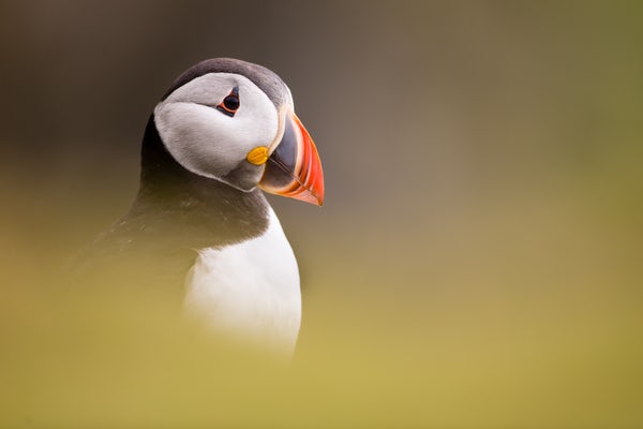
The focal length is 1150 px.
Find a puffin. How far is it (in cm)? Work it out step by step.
Position in the image: (218, 204)
Edge pixels: (213, 330), (226, 58)
Apparent span = √((226 − 213)² + (330 − 58)²) = 272 px
Physical span ≈ 11.5 cm
Depth = focal length × physical span / apparent span = 1150 × 11.5 / 272 = 48.6 cm
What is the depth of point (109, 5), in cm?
60.4
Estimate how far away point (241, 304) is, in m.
0.462
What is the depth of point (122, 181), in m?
0.534
